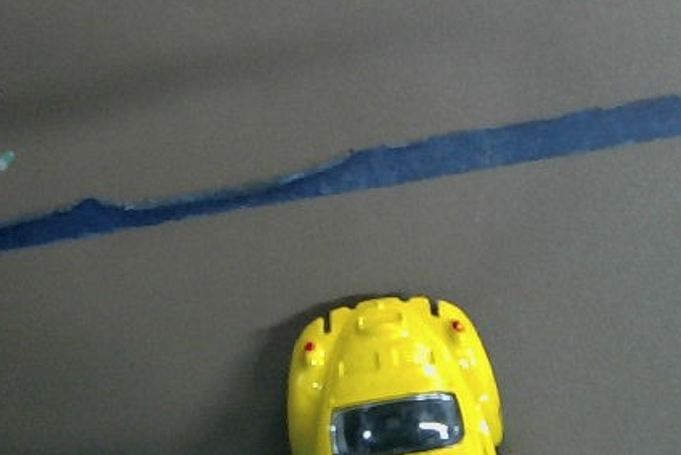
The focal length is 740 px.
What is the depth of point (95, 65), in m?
0.17
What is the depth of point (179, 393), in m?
0.18
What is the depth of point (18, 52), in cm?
17.5
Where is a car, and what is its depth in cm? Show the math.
Pixel: (394, 414)
Endpoints: (292, 452), (501, 436)
Size in the image = √((501 - 292)² + (452 - 436)²) = 210 px
Physical size ≈ 4.4 cm
Distance from the camera = focal length · physical size / size in the image = 740 · 4.4 / 210 = 15.5 cm
